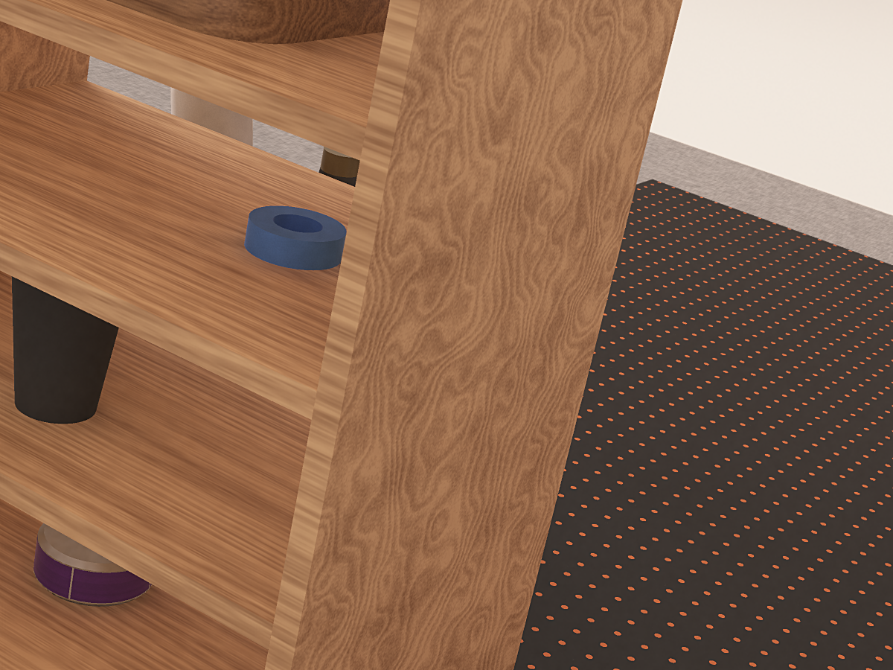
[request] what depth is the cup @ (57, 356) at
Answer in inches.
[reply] 42
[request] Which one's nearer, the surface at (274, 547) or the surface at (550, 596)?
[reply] surface at (274, 547)
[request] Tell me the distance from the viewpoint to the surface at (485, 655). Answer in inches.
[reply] 46
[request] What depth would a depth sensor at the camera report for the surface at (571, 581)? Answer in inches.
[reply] 54
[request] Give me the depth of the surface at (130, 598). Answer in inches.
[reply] 46
